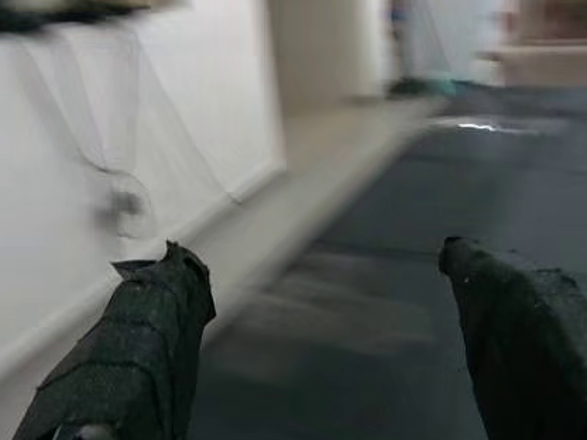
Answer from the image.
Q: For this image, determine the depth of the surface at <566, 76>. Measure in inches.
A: approx. 42.9 in
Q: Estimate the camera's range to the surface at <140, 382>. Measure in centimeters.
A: approx. 6.6 cm
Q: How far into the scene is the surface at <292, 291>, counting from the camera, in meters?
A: approx. 0.373 m
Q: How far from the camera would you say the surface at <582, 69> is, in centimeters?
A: approx. 107.5 cm
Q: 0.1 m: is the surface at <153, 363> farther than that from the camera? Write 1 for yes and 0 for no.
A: 0
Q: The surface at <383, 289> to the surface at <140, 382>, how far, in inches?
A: approx. 12.2 in
